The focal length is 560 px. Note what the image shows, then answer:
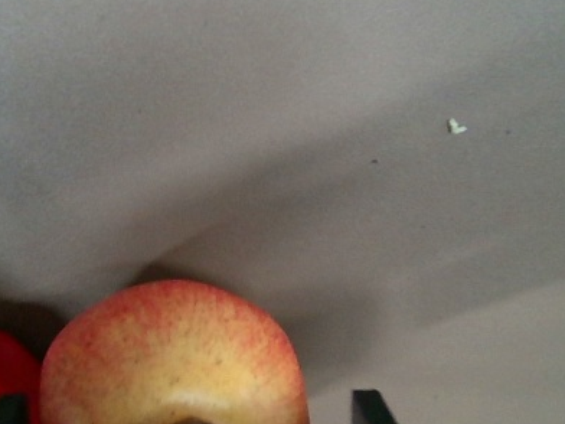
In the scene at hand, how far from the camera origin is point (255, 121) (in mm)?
157

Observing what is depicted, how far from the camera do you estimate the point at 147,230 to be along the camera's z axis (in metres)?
0.169

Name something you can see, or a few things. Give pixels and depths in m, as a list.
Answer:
- pomegranate [175,416]: 0.118 m

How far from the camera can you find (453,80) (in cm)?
15.8

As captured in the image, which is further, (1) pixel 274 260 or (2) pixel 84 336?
(1) pixel 274 260

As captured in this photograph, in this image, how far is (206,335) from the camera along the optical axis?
0.426ft

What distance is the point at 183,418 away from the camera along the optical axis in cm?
11.8

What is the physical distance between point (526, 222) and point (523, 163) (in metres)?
0.020

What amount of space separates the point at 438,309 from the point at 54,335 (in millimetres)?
130

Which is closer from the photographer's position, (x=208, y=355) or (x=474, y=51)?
(x=208, y=355)

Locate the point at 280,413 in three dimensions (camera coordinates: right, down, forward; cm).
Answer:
(-0.1, 4.6, 13.0)

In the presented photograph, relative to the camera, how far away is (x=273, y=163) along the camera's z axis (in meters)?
0.163

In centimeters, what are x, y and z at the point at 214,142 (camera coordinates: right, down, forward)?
(-2.0, -2.0, 15.9)

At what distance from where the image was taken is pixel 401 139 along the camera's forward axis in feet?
0.538

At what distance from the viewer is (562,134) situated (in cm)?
16.8

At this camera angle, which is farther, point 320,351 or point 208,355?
point 320,351

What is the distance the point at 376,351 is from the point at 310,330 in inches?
1.00

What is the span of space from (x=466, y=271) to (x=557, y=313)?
1.50 inches
